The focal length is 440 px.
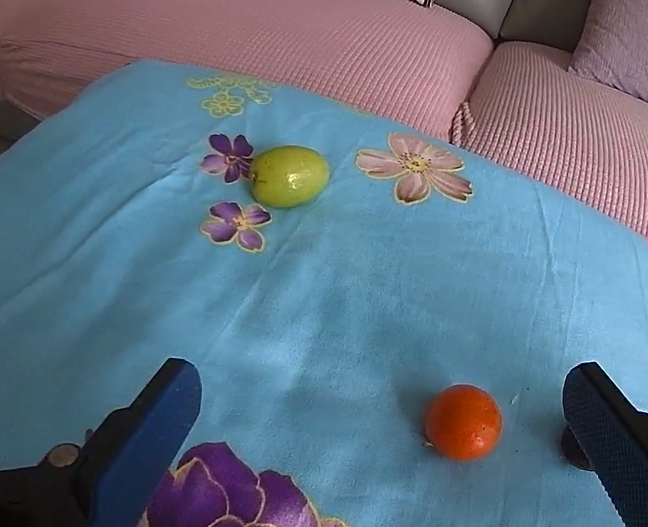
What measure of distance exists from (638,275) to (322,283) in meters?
0.242

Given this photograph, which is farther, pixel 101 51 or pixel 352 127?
pixel 101 51

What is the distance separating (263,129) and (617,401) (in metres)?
0.295

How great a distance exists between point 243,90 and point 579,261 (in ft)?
0.989

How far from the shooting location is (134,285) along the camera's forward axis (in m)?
0.216

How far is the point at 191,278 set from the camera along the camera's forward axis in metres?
0.226

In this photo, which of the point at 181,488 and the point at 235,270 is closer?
the point at 181,488

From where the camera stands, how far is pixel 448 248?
266 millimetres

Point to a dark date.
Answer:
(572,449)

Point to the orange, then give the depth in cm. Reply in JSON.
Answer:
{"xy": [462, 421], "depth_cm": 17.2}

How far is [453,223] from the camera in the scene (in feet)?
0.921

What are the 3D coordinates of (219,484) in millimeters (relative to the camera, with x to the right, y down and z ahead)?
(-45, 90, 160)

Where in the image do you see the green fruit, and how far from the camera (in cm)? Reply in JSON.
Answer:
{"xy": [290, 176], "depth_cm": 25.7}

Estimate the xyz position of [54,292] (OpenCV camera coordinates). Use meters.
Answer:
(-0.144, 0.017, 0.200)

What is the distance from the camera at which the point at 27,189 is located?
24.0cm

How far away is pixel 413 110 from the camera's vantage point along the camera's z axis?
0.424 meters

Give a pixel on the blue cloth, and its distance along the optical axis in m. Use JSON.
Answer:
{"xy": [300, 303], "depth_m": 0.228}

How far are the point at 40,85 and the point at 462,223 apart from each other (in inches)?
25.05

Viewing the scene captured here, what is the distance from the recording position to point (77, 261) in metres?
0.217

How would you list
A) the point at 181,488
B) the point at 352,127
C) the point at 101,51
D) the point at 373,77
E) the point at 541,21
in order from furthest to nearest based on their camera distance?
the point at 541,21 > the point at 101,51 > the point at 373,77 > the point at 352,127 > the point at 181,488

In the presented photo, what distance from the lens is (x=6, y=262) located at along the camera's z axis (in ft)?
0.667
